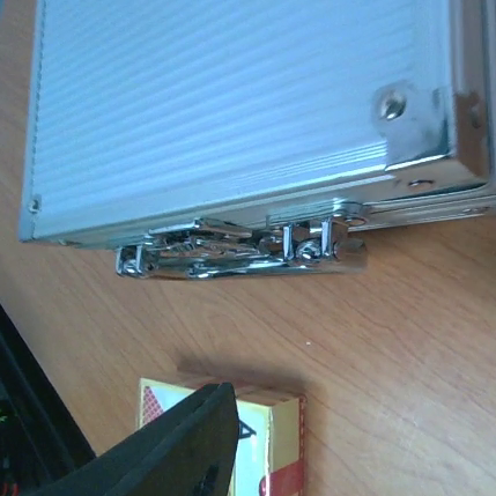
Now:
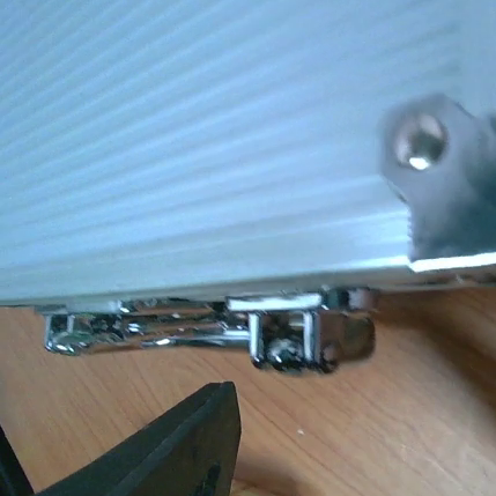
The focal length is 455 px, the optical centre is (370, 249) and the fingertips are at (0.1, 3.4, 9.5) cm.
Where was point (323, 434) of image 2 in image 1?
[325, 342]
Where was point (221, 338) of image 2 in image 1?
[250, 267]
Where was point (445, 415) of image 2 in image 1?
[417, 319]
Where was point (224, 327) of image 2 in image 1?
[256, 255]
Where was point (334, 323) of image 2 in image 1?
[340, 230]
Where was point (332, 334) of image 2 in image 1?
[340, 238]
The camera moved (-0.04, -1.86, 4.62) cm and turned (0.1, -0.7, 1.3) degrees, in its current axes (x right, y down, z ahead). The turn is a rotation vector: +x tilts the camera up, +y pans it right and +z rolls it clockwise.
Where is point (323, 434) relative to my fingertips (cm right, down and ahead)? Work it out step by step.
In image 1: (325, 342)
Lens distortion: small
Corrected for the turn = (325, 342) rotated by (-0.1, 0.7, -1.3) degrees = (333, 344)
Disparity in y = 344 - 434 = -90 px
Pixels from centre = 344 - 249 = 95 px
Depth = (focal length * move down - pixels from centre * move ahead) / disparity = (455 * (-1.86) - 95 * 4.62) / (-90) = (-846.3 - 438.9) / (-90) = -1285.2 / (-90) = 14.3 cm
Right of the camera = (x - centre x) * depth / focal length = (323 - 370) * 14.3 / 455 = -1.5 cm
Down from the camera = (y - centre y) * depth / focal length = (434 - 249) * 14.3 / 455 = 5.8 cm
From the fingertips = (right, down, depth) - fingertips = (-1.5, 5.8, 14.3) - (0.1, 3.4, 9.5) = (-1.6, 2.4, 4.8) cm
Is that point where the fingertips would close? no
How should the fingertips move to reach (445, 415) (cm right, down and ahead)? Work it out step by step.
In image 1: (417, 319)
Lens distortion: small
Corrected for the turn = (417, 319) rotated by (-0.1, 0.7, -1.3) degrees = (424, 319)
Disparity in y = 319 - 415 = -96 px
Pixels from centre = 319 - 249 = 70 px
Depth = (focal length * move down - pixels from centre * move ahead) / disparity = (455 * (-1.86) - 70 * 4.62) / (-96) = (-846.3 - 323.4) / (-96) = -1169.7 / (-96) = 12.2 cm
Right of the camera = (x - centre x) * depth / focal length = (445 - 370) * 12.2 / 455 = 2.0 cm
Down from the camera = (y - centre y) * depth / focal length = (415 - 249) * 12.2 / 455 = 4.5 cm
From the fingertips = (right, down, depth) - fingertips = (2.0, 4.5, 12.2) - (0.1, 3.4, 9.5) = (1.9, 1.1, 2.7) cm
Is that point where the fingertips would close? no
